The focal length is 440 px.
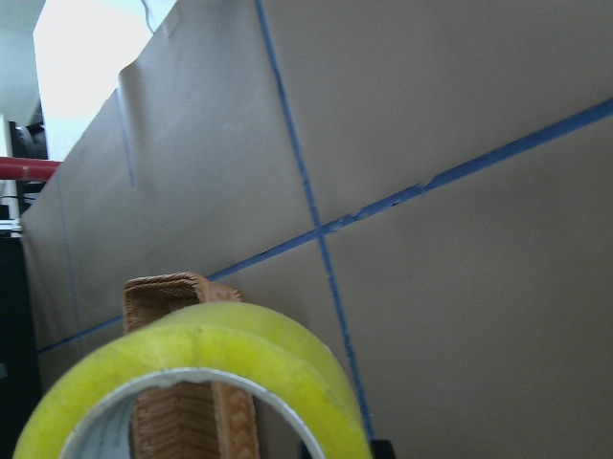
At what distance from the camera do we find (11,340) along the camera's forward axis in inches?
49.98

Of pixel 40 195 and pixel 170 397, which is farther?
pixel 40 195

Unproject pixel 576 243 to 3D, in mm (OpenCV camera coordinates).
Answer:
(176, 10, 290)

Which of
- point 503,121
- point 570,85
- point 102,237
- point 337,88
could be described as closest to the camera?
point 570,85

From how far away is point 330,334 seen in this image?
1.471ft

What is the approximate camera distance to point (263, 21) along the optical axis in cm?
51.1

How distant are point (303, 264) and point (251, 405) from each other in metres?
0.199

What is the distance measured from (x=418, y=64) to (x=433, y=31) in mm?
27

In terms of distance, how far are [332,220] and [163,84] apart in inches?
16.19

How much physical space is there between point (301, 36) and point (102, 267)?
65.2cm

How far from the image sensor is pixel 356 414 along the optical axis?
116 mm

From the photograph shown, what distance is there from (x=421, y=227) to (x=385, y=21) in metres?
0.186

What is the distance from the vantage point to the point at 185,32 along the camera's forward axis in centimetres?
63.7

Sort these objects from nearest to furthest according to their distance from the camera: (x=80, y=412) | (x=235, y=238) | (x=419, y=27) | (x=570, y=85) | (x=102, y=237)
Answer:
(x=80, y=412), (x=570, y=85), (x=419, y=27), (x=235, y=238), (x=102, y=237)

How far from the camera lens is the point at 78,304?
100.4 centimetres

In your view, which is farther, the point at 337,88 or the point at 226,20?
the point at 226,20

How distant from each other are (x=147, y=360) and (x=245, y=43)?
0.498m

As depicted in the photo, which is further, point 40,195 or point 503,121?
point 40,195

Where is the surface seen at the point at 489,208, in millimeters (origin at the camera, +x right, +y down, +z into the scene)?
(136, -14, 330)

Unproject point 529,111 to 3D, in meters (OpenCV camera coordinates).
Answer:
(0.154, -0.082, 0.309)

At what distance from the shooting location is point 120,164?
2.673ft

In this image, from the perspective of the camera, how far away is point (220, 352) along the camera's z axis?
0.111 m

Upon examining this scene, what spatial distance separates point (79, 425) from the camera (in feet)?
0.362
